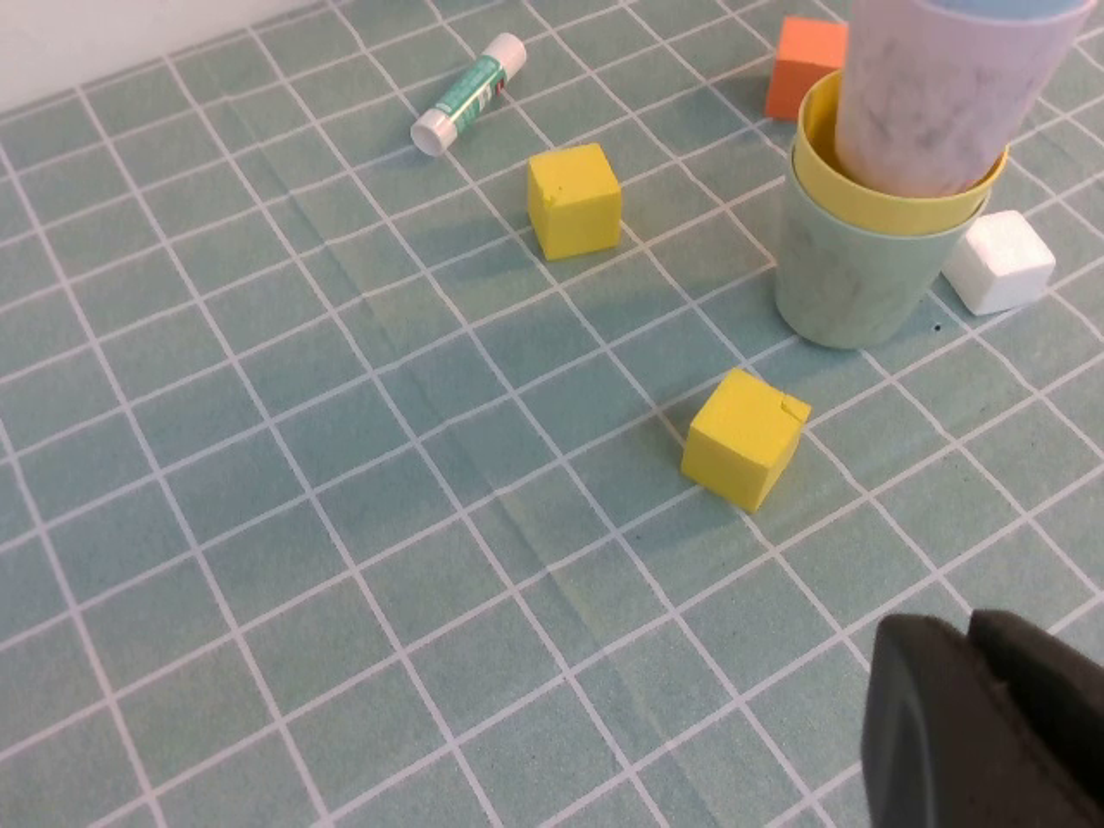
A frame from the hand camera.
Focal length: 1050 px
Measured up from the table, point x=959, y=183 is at 4.1 inches.
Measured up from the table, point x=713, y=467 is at 0.6 inches.
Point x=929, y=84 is 5.9 inches above the table.
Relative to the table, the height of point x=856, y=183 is 3.7 inches.
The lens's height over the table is 14.5 inches.
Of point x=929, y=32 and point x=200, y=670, point x=929, y=32 is higher.
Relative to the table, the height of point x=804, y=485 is 0.0 inches.
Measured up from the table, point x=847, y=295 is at 2.0 inches.
